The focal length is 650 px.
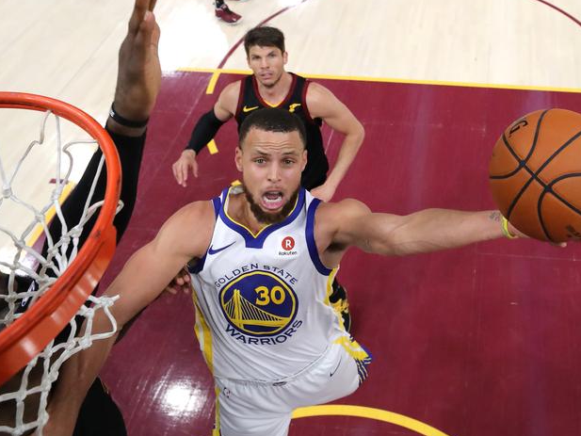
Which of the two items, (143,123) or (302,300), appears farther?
(302,300)

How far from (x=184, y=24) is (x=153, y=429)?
203 inches

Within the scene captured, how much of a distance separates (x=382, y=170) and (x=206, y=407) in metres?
2.51

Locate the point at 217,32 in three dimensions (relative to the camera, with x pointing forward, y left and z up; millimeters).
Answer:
(7480, 834, 2133)

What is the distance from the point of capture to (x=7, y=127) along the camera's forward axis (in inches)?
250

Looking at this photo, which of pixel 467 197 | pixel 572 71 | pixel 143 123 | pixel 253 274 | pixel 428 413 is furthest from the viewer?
pixel 572 71

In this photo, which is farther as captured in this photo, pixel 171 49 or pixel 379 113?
pixel 171 49

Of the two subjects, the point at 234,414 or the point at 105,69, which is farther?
the point at 105,69

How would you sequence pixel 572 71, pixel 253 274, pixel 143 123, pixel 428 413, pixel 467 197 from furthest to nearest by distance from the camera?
pixel 572 71, pixel 467 197, pixel 428 413, pixel 253 274, pixel 143 123

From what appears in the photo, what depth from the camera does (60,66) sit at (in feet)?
23.6

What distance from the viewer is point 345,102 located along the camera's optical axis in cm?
626

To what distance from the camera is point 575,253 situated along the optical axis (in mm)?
4744

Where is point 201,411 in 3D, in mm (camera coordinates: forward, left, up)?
(4091, 563, -1222)

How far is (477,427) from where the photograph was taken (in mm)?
3880

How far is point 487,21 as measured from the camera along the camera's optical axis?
286 inches

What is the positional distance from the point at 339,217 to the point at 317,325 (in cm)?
54

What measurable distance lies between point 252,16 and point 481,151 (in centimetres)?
345

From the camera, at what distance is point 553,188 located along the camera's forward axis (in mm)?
2611

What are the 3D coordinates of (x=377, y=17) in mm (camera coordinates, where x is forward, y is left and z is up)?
(7531, -1001, 2318)

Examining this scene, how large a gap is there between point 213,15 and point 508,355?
17.8 ft

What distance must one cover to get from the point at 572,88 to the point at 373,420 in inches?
157

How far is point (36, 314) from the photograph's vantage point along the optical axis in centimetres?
174

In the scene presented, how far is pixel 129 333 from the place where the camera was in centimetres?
454
